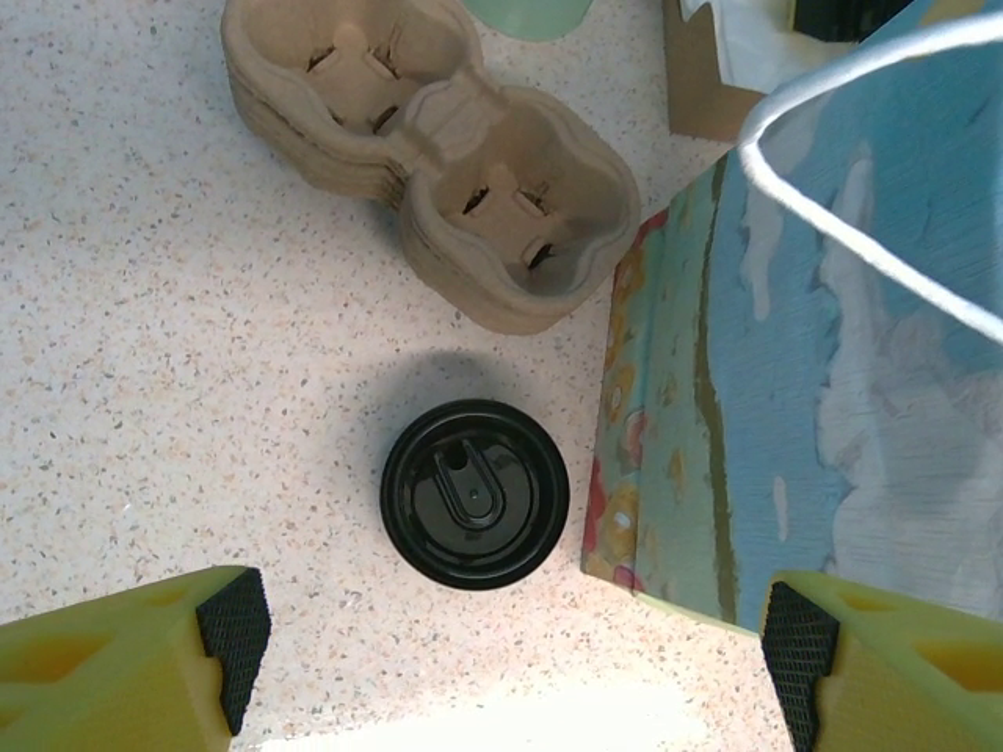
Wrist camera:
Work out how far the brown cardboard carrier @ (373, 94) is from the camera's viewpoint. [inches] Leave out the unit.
12.6

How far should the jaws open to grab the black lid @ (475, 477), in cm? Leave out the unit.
9.0

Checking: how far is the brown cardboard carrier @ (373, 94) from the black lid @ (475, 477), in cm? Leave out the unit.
20.7

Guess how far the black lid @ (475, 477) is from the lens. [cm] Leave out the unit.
30.5

